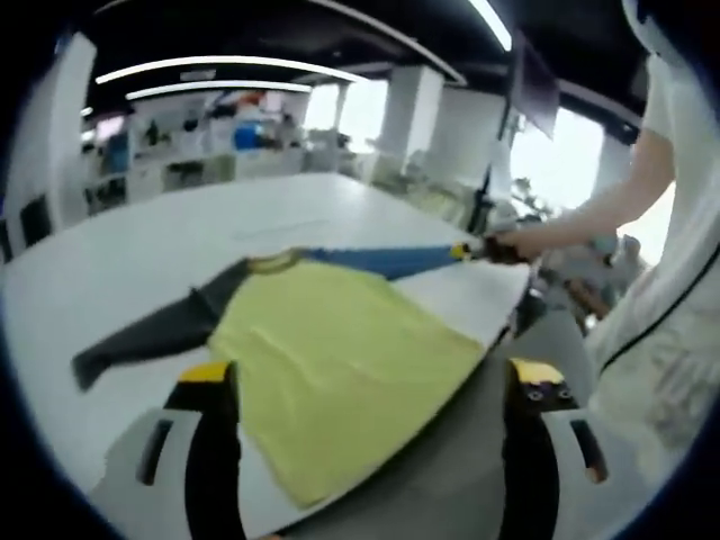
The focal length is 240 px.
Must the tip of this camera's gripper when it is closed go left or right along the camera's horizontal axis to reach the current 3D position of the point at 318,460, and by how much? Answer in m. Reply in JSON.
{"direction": "left", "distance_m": 0.052}

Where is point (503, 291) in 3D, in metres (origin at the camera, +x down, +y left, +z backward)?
(0.075, -0.347, -0.551)

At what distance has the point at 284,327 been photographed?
1.131ft

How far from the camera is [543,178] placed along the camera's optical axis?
135.22 inches

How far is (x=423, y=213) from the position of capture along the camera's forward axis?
97.1 cm

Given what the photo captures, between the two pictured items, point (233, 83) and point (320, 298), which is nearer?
point (320, 298)

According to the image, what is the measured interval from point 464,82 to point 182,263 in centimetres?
564.3

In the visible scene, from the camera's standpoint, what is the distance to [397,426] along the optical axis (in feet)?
0.80

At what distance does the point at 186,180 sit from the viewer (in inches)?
131.87

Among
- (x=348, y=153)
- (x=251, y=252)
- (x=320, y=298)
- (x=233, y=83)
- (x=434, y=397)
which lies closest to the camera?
(x=434, y=397)

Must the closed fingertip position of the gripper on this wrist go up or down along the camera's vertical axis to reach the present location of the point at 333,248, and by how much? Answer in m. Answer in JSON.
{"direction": "up", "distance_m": 0.088}

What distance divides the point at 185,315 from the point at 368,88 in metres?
7.00

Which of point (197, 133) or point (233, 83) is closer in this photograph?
point (197, 133)

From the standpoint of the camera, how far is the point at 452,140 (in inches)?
181.34

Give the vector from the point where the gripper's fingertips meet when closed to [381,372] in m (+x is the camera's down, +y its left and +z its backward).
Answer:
(0.104, -0.020, -0.187)

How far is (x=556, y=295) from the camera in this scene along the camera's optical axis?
1.01 meters

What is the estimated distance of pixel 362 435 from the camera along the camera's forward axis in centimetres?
22.7

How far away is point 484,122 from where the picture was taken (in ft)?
13.18

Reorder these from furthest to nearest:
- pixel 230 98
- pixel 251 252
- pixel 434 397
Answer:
1. pixel 230 98
2. pixel 251 252
3. pixel 434 397

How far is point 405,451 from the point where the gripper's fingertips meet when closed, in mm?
202

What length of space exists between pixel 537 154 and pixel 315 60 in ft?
17.52

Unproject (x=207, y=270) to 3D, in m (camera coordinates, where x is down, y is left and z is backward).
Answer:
(0.016, 0.341, -0.422)

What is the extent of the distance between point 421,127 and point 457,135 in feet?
3.41

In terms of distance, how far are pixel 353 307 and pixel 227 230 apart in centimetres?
43.6

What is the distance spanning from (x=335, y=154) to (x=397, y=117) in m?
2.66

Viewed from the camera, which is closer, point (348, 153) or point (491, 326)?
point (491, 326)

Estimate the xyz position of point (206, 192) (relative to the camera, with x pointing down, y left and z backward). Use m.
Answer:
(-0.294, 0.684, -0.804)
